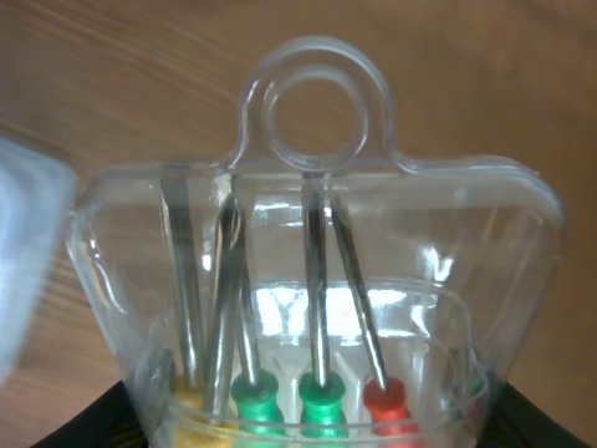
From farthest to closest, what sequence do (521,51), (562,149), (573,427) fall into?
(573,427) > (562,149) > (521,51)

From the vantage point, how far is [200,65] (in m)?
0.261

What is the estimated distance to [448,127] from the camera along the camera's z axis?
0.944 feet

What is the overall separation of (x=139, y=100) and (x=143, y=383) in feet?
0.748

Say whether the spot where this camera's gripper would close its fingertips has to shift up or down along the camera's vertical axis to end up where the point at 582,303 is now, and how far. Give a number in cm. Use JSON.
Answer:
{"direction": "down", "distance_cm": 3.2}

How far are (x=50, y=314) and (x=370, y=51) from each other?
0.289 metres

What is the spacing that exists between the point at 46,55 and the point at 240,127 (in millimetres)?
126

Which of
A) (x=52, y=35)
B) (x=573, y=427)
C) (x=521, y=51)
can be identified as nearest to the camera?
(x=52, y=35)

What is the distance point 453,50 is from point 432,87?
0.029 meters

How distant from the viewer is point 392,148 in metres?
0.282

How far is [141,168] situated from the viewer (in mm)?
269

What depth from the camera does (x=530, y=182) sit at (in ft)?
0.979

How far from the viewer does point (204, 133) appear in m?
0.271

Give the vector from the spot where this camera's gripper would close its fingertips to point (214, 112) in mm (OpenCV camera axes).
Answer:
(-57, -108, 173)

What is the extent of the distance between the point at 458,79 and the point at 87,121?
0.827ft

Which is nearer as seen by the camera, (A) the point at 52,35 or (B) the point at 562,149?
(A) the point at 52,35

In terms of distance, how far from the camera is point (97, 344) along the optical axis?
297 mm

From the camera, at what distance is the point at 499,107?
289 mm

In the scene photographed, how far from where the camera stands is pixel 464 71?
0.918 feet

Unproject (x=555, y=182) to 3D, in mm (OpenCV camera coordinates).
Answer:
(198, -32, 306)

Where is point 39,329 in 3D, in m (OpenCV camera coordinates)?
(-0.185, 0.075, 0.289)

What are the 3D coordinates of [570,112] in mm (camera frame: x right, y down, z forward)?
(203, -83, 296)

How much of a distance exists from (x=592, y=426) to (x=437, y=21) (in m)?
0.383

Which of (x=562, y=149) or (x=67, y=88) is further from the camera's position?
(x=562, y=149)

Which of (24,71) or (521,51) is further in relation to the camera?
(521,51)

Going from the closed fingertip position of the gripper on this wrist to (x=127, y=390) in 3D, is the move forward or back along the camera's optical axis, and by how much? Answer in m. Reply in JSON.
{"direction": "back", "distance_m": 0.023}

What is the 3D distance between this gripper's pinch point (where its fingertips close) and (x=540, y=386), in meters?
0.348
